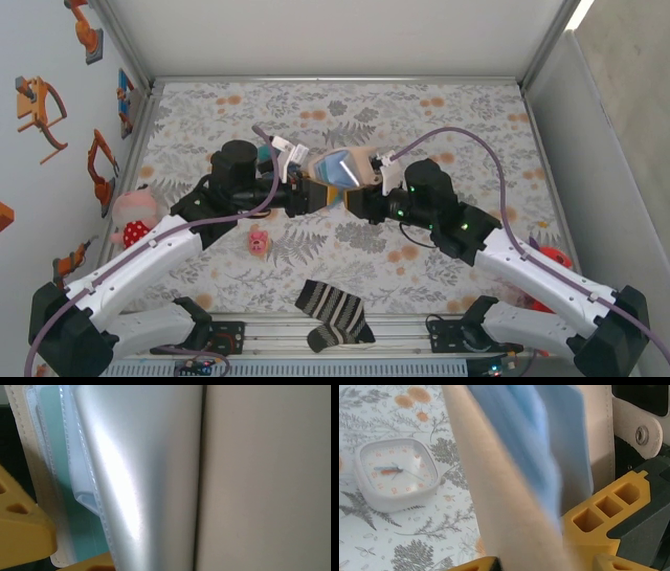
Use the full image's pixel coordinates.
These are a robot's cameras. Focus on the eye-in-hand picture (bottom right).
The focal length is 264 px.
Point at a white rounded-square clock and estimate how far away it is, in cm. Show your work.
Pixel: (397, 480)
Edges: (386, 440), (408, 507)
Size in pixels = sqrt((408 - 386)**2 + (507 - 440)**2) = 71 px
Actual size ~ 9.3 cm
Distance = focal length * actual size / size in pixels = 264 * 9.3 / 71 = 34.6 cm
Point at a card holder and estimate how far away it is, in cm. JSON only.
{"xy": [483, 457], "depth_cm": 7.2}
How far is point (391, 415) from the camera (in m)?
0.42
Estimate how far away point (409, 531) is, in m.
0.34
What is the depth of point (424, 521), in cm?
35.6
